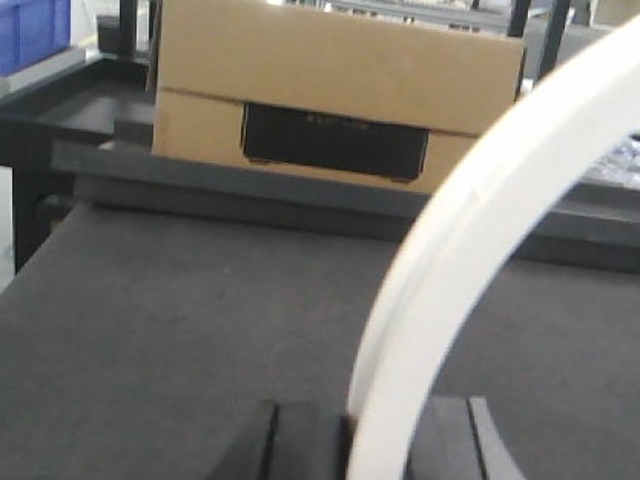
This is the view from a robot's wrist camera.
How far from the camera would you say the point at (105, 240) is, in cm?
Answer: approximately 91.6 cm
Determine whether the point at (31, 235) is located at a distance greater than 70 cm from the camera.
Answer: yes
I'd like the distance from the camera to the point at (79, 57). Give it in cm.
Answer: approximately 181.8 cm
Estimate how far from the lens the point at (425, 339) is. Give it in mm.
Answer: approximately 87 mm
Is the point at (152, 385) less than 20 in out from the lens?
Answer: no
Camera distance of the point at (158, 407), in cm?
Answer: approximately 64.3 cm
